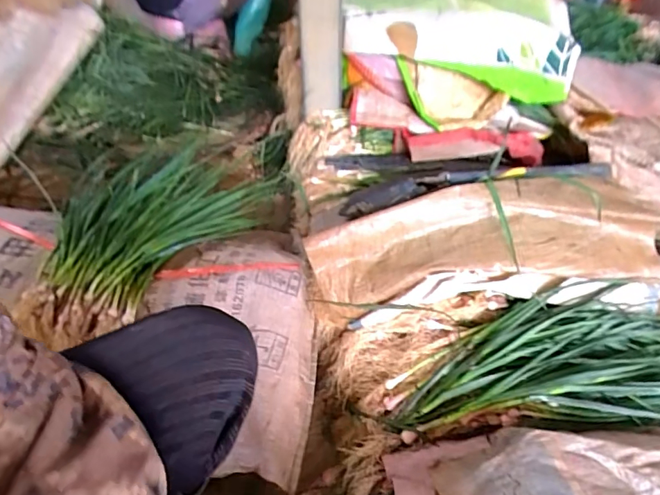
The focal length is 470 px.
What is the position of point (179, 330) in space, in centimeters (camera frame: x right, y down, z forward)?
(-11.9, 6.6, 38.4)

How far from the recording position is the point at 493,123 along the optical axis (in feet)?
3.183

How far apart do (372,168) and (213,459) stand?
2.202 ft

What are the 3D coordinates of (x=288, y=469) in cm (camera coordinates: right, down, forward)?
(-5.1, 28.3, 60.2)

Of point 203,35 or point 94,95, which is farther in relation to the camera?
point 203,35

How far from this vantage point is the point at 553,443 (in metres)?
0.527

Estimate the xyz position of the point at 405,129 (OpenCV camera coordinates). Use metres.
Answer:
(0.157, -0.241, 0.943)

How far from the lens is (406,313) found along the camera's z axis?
706 millimetres

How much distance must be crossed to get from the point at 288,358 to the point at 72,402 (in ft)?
1.198

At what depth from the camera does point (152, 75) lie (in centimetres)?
149.5

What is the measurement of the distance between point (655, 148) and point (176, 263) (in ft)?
3.362

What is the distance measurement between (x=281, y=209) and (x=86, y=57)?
72.7 centimetres

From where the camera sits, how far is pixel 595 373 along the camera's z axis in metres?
0.648

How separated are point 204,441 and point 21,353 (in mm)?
140

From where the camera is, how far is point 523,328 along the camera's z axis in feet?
2.193

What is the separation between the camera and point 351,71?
0.999m

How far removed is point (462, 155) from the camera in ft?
3.062

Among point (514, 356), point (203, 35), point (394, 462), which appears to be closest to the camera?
point (394, 462)

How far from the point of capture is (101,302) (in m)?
0.722

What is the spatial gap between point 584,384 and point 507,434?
0.175m

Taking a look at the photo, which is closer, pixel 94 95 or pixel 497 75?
pixel 497 75

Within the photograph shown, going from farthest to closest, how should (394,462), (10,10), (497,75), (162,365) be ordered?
1. (10,10)
2. (497,75)
3. (394,462)
4. (162,365)

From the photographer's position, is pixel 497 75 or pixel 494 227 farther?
pixel 497 75
